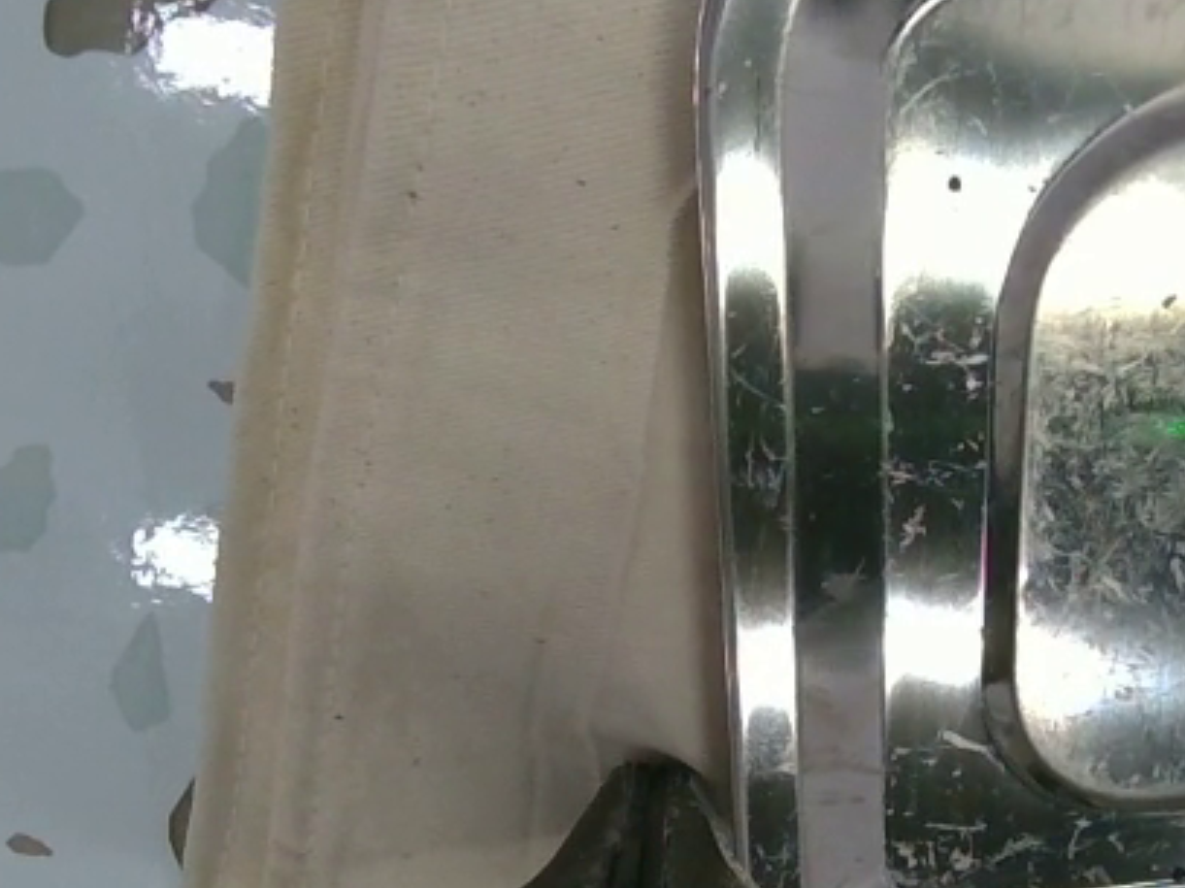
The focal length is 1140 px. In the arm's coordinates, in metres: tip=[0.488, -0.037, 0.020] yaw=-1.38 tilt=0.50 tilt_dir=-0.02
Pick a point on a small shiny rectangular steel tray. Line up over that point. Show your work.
Small shiny rectangular steel tray: at (1171, 301)
Where the gripper would land: (658, 776)
Gap right in the picture ~ 0.060 m
Gap up in the picture ~ 0.061 m
Picture right, in the arm's axes = (cos(yaw), sin(yaw)) = (cos(-1.38), sin(-1.38)) = (0.190, -0.982)
Picture up, in the arm's axes = (-sin(yaw), cos(yaw)) = (0.982, 0.190)
Move = gap right * picture right + gap up * picture up = 0.060 * (0.190, -0.982) + 0.061 * (0.982, 0.190) = (0.071, -0.047) m
Target = tip + move = (0.488, -0.037) + (0.071, -0.047) = (0.559, -0.084) m
Length of the move = sqrt(0.071**2 + (-0.047)**2) = 0.085 m
Already lined up (within 0.02 m)? 0.085 >= 0.02, so no
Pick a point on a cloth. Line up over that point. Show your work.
Cloth: at (473, 601)
Where the gripper would land: (658, 776)
Gap right in the picture ~ -0.022 m
Gap up in the picture ~ 0.026 m
Picture right, in the arm's axes = (cos(yaw), sin(yaw)) = (cos(-1.38), sin(-1.38)) = (0.190, -0.982)
Picture up, in the arm's axes = (-sin(yaw), cos(yaw)) = (0.982, 0.190)
Move = gap right * picture right + gap up * picture up = -0.022 * (0.190, -0.982) + 0.026 * (0.982, 0.190) = (0.021, 0.027) m
Target = tip + move = (0.488, -0.037) + (0.021, 0.027) = (0.509, -0.010) m
Length of the move = sqrt(0.021**2 + 0.027**2) = 0.034 m
Already lined up (within 0.02 m)? 0.034 >= 0.02, so no
